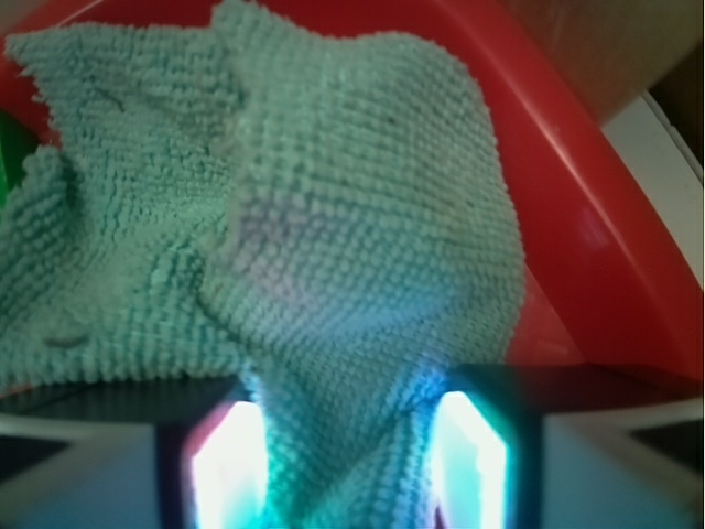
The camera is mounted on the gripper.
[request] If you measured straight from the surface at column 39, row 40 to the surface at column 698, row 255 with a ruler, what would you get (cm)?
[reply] Taking depth into account, the surface at column 39, row 40 and the surface at column 698, row 255 are 13.9 cm apart.
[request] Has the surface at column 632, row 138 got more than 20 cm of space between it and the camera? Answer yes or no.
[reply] no
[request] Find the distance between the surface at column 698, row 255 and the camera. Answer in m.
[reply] The z-distance from the camera to the surface at column 698, row 255 is 0.073 m.
